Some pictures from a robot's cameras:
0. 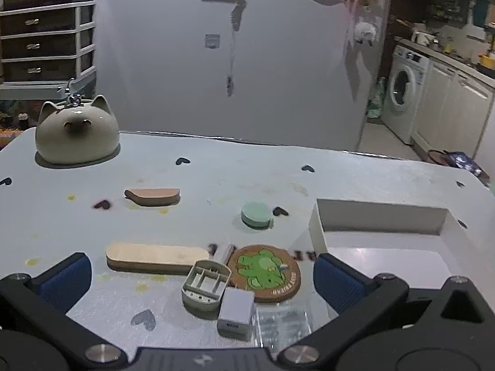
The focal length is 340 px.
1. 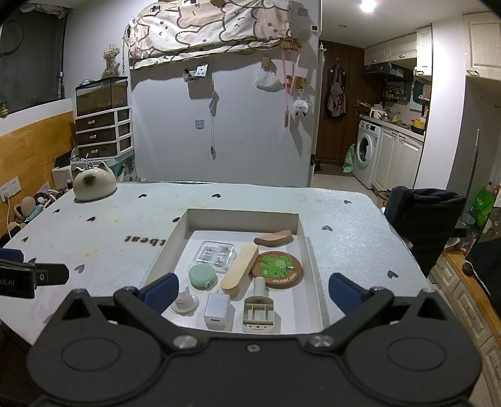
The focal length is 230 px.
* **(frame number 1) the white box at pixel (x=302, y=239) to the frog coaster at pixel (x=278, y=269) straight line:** 9.1 cm.
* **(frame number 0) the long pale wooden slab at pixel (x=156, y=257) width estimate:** 3.6 cm.
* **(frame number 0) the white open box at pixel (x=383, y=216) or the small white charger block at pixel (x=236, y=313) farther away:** The white open box.
